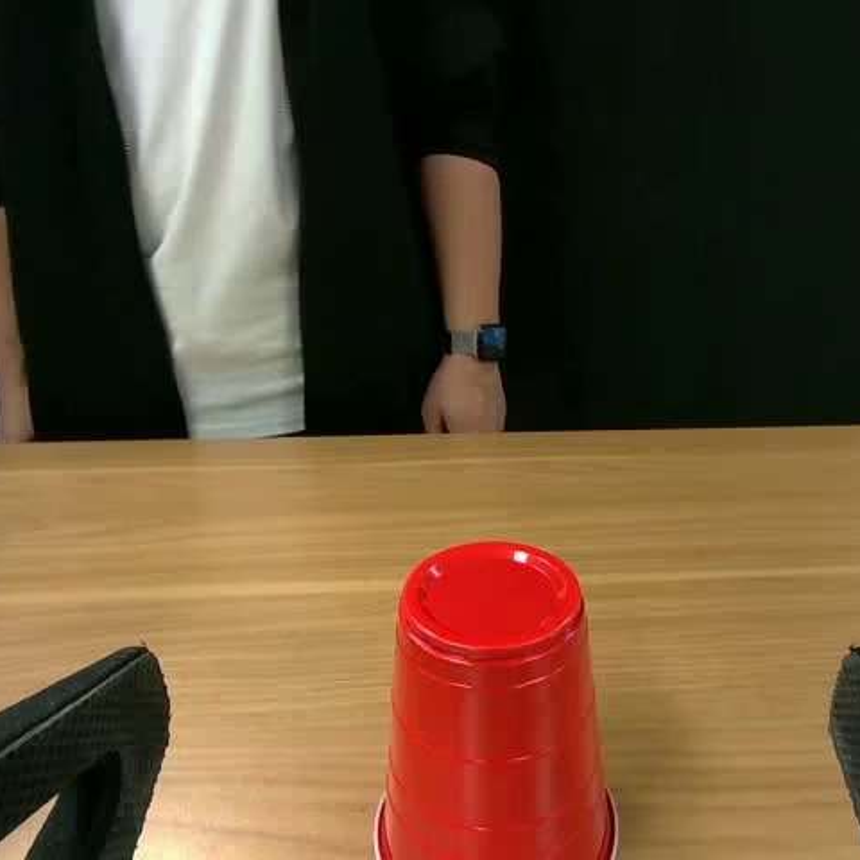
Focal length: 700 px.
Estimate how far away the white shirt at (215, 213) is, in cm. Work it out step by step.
Physical size ≈ 13.9 cm
Edge pixels: (136, 224), (298, 202)
Apparent size = √((298 − 136)² + (224 − 202)²) = 163 px
Depth = focal length × physical size / apparent size = 700 × 13.9 / 163 = 59.7 cm
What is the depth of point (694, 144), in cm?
73.3
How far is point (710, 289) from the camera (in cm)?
79.4
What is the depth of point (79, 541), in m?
0.480
